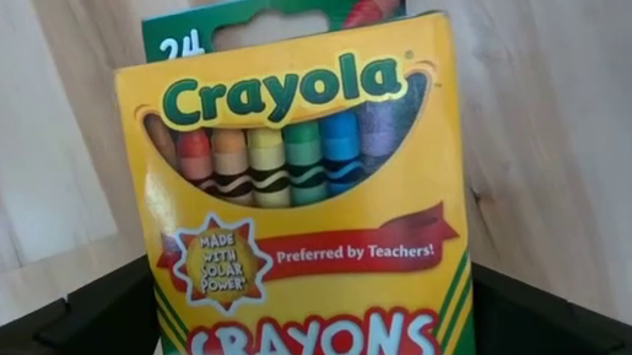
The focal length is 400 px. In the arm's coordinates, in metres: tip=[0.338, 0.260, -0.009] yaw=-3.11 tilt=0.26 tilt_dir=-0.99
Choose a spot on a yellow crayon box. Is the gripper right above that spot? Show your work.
Yellow crayon box: pixel (289, 222)
Going straight down, the gripper lands at: (302, 266)
Gap right in the image ~ -0.001 m
Gap up in the image ~ 0.017 m
Image right, in the arm's axes = (cos(yaw), sin(yaw)) = (cos(-3.11), sin(-3.11)) = (-1.000, -0.032)
Image up, in the arm's axes = (-sin(yaw), cos(yaw)) = (0.032, -1.000)
Move = gap right * image right + gap up * image up = -0.001 * (-1.000, -0.032) + 0.017 * (0.032, -1.000) = (0.002, -0.017) m
Target = tip + move = (0.338, 0.260) + (0.002, -0.017) = (0.340, 0.243) m
Distance to move = sqrt(0.002**2 + (-0.017)**2) = 0.017 m
Lined up (within 0.02 m)? 0.017 < 0.02, so yes
